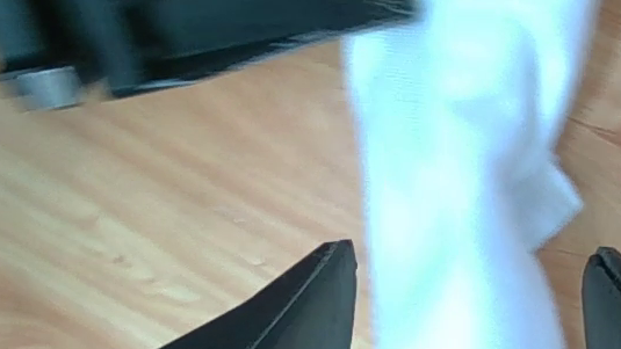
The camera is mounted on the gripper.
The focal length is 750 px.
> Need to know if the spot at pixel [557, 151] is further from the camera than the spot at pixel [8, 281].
No.
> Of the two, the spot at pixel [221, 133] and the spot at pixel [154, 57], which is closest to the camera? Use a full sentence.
Depth-wise, of the spot at pixel [221, 133] and the spot at pixel [154, 57], the nearer is the spot at pixel [154, 57].
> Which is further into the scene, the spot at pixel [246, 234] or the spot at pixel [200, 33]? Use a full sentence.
Comparing the spot at pixel [246, 234] with the spot at pixel [200, 33], the object at greater depth is the spot at pixel [246, 234].
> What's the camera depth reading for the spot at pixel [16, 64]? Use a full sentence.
The estimated depth of the spot at pixel [16, 64] from the camera is 19.0 cm.
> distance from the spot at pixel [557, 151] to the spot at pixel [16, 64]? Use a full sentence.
In the real scene, the spot at pixel [557, 151] and the spot at pixel [16, 64] are separated by 14.6 cm, point to point.
